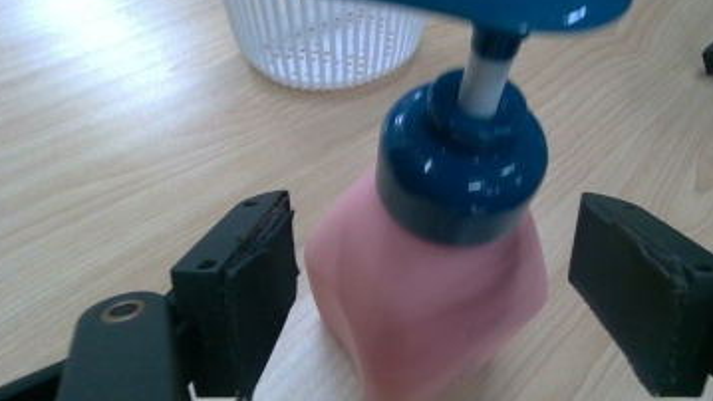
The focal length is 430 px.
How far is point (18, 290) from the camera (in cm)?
19.2
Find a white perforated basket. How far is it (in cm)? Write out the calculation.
Location: (324, 42)
Edges: (231, 26), (409, 57)
Apparent size = √((409 − 231)² + (57 − 26)²) = 181 px
Physical size ≈ 11.0 cm
Distance = focal length × physical size / apparent size = 430 × 11.0 / 181 = 26.1 cm
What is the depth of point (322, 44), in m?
0.245
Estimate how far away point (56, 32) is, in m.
0.286
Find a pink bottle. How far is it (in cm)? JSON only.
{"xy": [426, 261], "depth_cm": 10.2}
